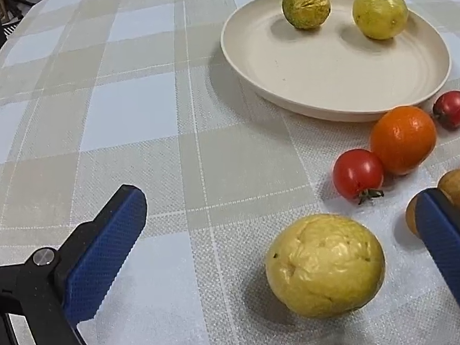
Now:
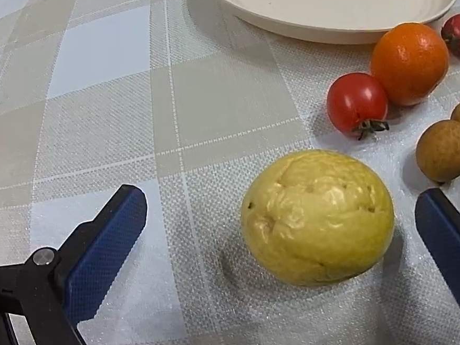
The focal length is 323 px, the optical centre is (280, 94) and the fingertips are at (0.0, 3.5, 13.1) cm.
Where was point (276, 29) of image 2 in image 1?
[290, 107]
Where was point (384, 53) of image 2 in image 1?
[381, 133]
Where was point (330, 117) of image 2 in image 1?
[335, 185]
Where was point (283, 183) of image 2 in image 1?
[302, 239]
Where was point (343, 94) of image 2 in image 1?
[346, 167]
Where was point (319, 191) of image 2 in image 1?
[329, 246]
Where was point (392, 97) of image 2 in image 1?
[387, 168]
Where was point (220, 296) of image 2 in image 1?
[242, 328]
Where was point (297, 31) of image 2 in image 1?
[308, 110]
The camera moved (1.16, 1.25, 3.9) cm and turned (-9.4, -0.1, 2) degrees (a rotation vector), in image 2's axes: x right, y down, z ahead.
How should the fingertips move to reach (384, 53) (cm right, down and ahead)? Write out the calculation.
In image 1: (381, 133)
Lens distortion: too large to triangulate
Depth by eye ≈ 18.3 cm
Right of the camera ≈ 6.2 cm
Down from the camera ≈ -2.4 cm
Offset = (right, down, depth) - fingertips = (6.2, -2.4, 18.3) - (0.0, 3.5, 13.1) = (6.2, -5.9, 5.2) cm
Between the fingers? no
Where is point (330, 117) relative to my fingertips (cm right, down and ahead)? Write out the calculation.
In image 1: (335, 185)
Lens distortion: too large to triangulate
Depth by eye ≈ 18.1 cm
Right of the camera = (x - centre x) · depth / focal length = (330 - 280) · 18.1 / 323 = 2.8 cm
Down from the camera = (y - centre y) · depth / focal length = (117 - 94) · 18.1 / 323 = 1.3 cm
Offset = (right, down, depth) - fingertips = (2.8, 1.3, 18.1) - (0.0, 3.5, 13.1) = (2.8, -2.2, 5.0) cm
Between the fingers? no
